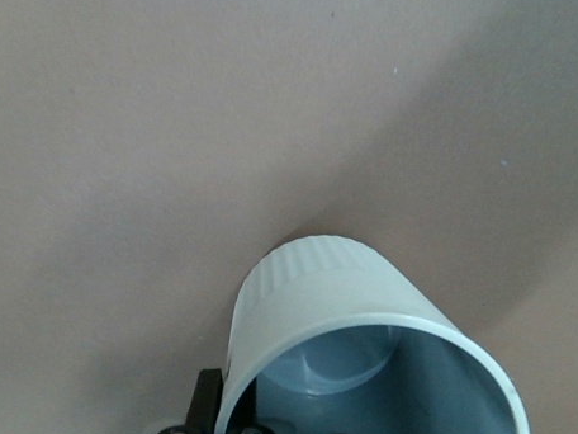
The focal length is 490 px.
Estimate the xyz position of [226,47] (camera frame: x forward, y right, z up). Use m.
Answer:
(0.189, -0.024, 0.066)

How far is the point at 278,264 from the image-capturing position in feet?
0.61

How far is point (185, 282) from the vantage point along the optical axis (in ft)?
0.69

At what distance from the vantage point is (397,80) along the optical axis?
7.57 inches

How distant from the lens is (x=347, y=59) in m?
0.19

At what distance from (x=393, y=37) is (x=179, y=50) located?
83 mm

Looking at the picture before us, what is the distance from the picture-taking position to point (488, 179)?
7.96 inches

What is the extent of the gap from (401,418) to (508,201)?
9.6cm

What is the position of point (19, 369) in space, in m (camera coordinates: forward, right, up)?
(0.224, -0.128, -0.073)

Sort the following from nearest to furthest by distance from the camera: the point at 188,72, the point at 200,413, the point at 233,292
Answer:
1. the point at 200,413
2. the point at 188,72
3. the point at 233,292

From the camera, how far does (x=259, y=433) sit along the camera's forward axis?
0.12m

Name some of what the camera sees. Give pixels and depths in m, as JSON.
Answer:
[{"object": "cup", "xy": [372, 378], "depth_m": 0.211}]

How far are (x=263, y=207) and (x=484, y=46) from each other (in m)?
0.10

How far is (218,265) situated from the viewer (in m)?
0.21

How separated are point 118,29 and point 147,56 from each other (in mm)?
15

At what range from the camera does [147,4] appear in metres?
0.18

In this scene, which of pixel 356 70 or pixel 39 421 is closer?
pixel 356 70

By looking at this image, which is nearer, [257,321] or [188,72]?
[257,321]
